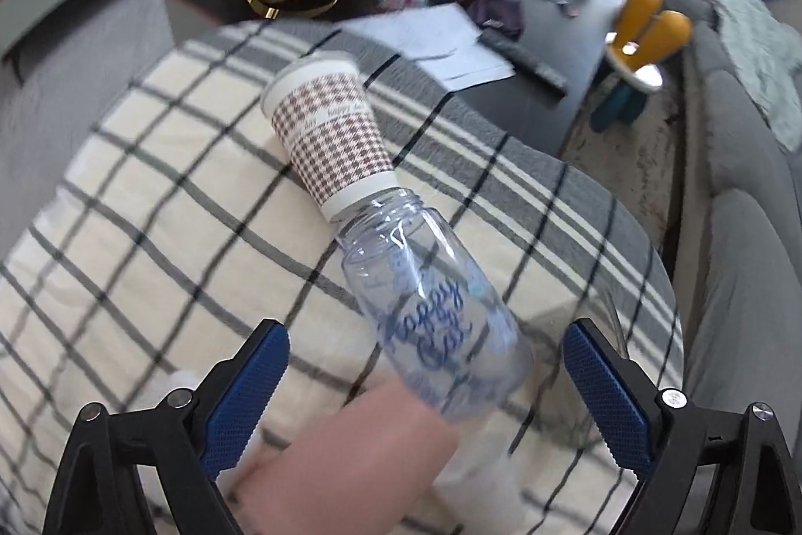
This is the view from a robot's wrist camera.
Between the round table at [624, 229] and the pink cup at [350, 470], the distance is 30.0 centimeters.
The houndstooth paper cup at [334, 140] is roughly 5.9 centimeters across.
